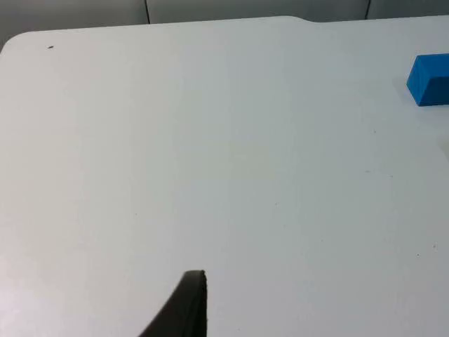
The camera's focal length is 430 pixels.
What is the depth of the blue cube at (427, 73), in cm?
57.6
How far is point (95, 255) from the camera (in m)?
0.45
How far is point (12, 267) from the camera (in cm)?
44.7
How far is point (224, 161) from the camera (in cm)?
53.6
